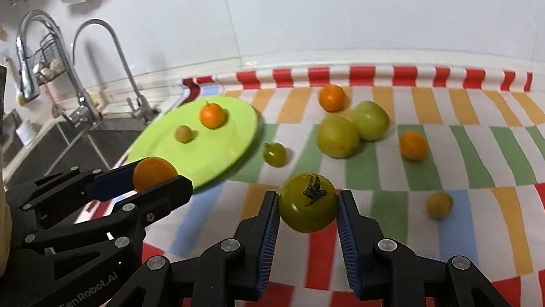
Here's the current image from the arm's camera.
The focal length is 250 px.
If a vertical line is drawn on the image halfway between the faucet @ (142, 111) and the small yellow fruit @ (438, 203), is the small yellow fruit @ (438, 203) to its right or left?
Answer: Right
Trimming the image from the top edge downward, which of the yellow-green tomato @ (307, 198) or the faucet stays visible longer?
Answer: The yellow-green tomato
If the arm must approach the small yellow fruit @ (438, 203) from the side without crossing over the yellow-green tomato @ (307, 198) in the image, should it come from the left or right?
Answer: Right
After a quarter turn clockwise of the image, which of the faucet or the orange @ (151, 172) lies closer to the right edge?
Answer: The faucet
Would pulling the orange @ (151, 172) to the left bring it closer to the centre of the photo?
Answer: No
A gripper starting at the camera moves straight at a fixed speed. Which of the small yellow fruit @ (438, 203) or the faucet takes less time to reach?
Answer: The small yellow fruit
